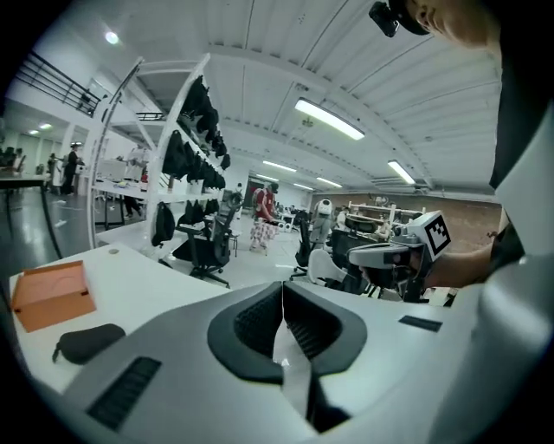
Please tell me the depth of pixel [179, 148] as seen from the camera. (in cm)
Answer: Around 60.2 centimetres
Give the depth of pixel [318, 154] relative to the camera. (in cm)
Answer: Around 338.7 centimetres
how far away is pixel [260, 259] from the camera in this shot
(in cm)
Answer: Around 251.3 centimetres
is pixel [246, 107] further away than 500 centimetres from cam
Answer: No
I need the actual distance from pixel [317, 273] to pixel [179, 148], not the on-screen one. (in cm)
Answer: Around 141.0 centimetres
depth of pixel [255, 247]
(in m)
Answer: Around 2.979 metres
